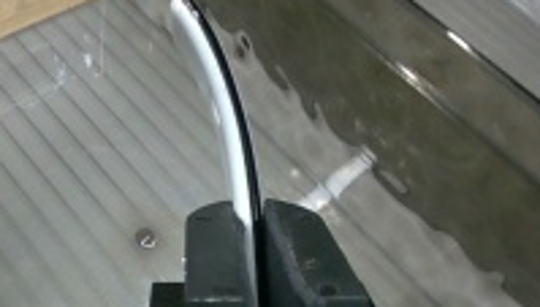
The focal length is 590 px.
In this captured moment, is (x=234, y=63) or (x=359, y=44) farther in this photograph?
(x=234, y=63)

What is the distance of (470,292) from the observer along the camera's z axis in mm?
238

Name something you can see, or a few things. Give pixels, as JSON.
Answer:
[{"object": "thin white curved utensil", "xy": [232, 134]}]

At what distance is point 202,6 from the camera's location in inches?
10.96

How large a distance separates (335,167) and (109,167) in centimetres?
9.5

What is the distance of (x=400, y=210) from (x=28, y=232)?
14.8 cm

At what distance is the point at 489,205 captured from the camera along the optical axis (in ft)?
0.68

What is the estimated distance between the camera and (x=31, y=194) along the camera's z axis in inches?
8.69

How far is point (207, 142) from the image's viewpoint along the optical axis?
254 mm

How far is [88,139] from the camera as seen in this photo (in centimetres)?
24.0

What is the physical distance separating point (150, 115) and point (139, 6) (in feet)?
0.22

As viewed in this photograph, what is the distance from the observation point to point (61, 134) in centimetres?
23.9

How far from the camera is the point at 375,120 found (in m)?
0.23

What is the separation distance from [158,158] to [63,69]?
0.06 meters

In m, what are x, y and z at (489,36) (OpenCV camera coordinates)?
(0.115, -0.061, 0.334)

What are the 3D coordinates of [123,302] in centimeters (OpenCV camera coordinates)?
(-5.3, 5.4, 20.5)

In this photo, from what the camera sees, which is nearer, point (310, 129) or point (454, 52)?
point (454, 52)

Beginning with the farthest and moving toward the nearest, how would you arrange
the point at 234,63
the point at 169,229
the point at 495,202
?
the point at 234,63, the point at 169,229, the point at 495,202
